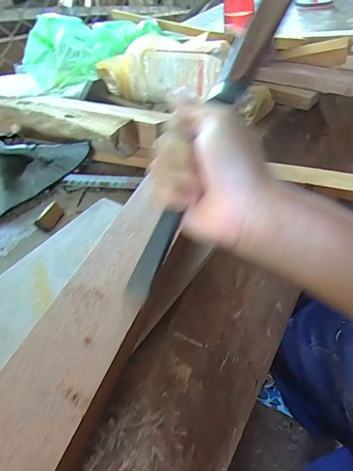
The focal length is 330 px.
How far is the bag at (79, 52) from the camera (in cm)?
71.0
